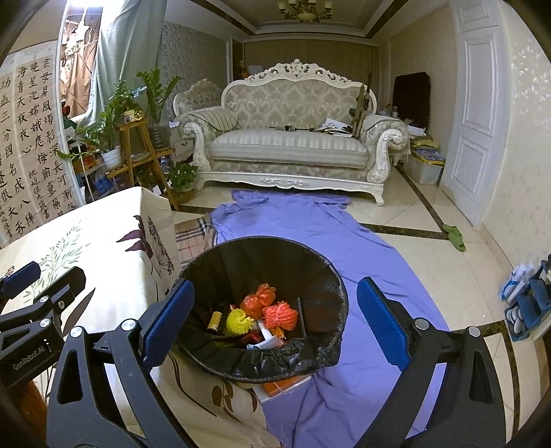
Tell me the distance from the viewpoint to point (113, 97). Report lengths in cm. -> 90.8 cm
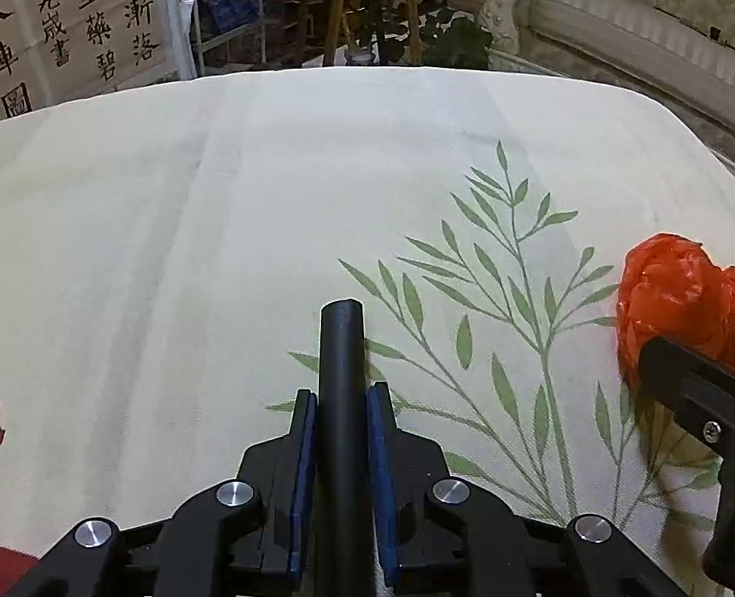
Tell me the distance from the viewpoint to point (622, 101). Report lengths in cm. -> 27.2 cm
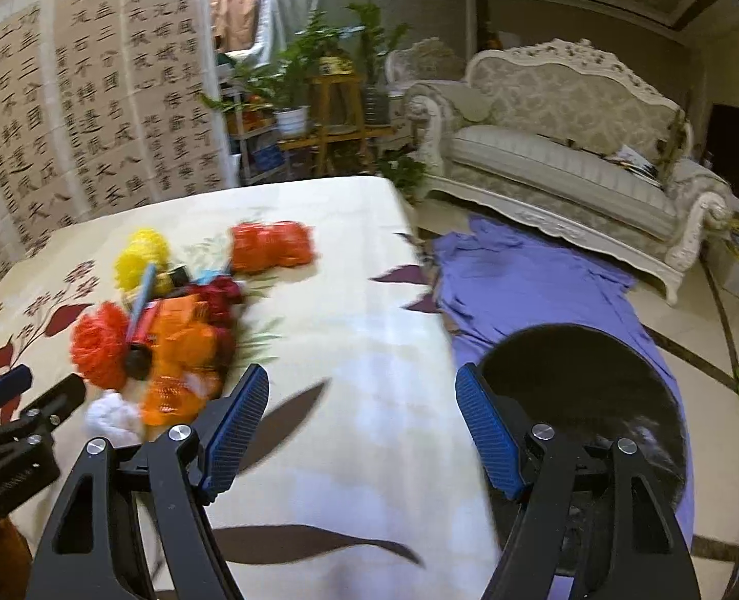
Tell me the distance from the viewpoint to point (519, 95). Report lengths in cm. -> 156.6 cm
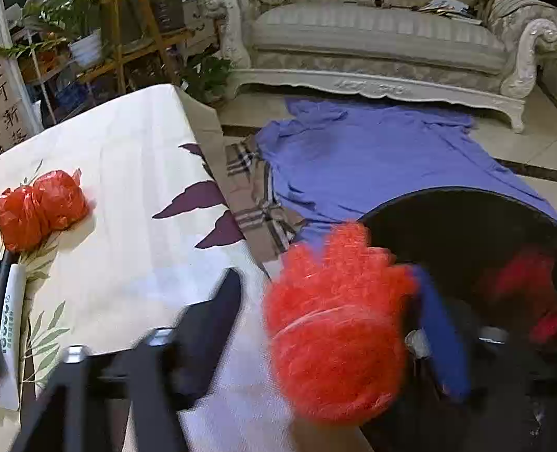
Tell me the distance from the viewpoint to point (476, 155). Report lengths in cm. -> 114.7 cm
